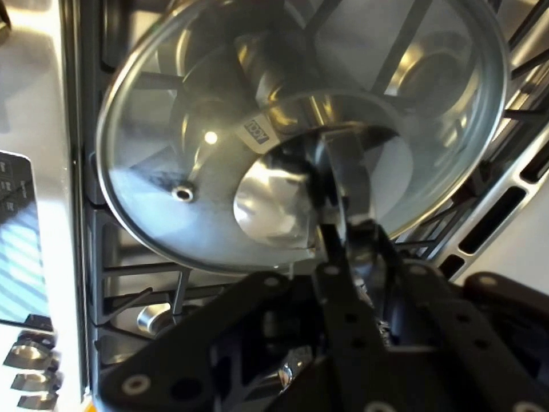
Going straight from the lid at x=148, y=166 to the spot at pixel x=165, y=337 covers 9.6cm.
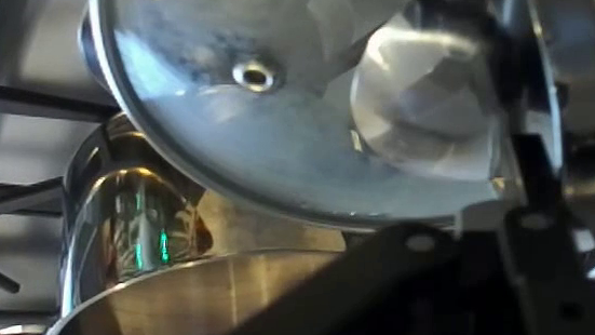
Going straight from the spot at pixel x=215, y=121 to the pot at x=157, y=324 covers 24.2cm.
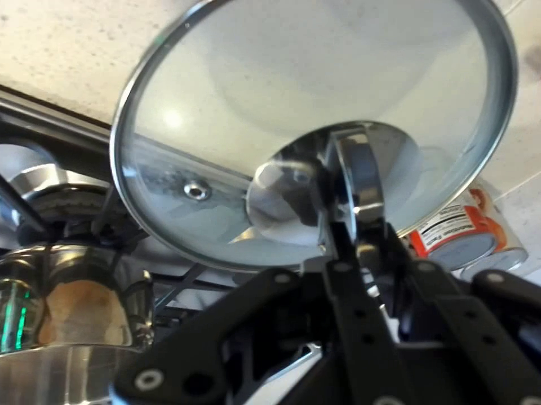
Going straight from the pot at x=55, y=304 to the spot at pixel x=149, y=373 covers 30.8cm.
